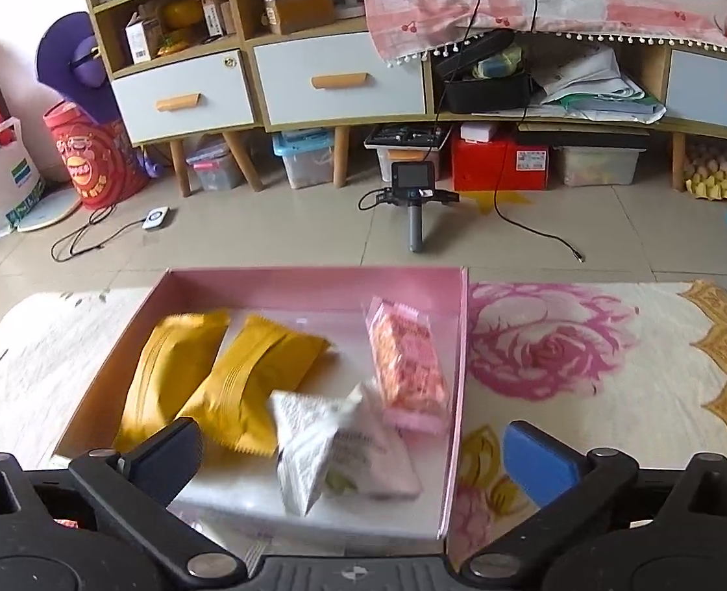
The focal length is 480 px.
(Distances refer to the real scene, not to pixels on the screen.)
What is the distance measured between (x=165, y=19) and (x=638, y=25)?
3.737 ft

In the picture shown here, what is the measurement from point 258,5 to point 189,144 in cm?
42.8

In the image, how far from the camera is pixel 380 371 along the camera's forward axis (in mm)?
301

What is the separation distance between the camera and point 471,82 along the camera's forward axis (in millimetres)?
936

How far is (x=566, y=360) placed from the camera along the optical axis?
1.069 ft

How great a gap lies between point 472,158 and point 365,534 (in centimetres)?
98.8

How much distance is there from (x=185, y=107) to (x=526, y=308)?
99.7 cm

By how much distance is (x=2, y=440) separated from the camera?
32.8 centimetres

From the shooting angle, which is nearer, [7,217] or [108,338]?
[108,338]

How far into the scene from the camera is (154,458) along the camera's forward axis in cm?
9.9

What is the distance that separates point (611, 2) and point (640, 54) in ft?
0.50

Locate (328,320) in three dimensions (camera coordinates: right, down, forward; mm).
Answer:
(-28, 20, 383)

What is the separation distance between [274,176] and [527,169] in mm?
661

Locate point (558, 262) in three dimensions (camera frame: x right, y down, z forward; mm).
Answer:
(388, -67, 905)

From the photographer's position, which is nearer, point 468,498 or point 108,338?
point 468,498

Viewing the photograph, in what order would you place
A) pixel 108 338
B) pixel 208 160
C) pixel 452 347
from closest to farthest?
1. pixel 452 347
2. pixel 108 338
3. pixel 208 160

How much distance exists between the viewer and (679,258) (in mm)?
869

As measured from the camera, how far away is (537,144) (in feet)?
3.36

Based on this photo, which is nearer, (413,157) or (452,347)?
(452,347)

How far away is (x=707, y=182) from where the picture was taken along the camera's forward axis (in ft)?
3.31

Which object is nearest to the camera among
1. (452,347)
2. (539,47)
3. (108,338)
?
(452,347)

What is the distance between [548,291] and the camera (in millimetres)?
379

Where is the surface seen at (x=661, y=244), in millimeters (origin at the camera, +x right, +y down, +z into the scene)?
(651, -115, 906)
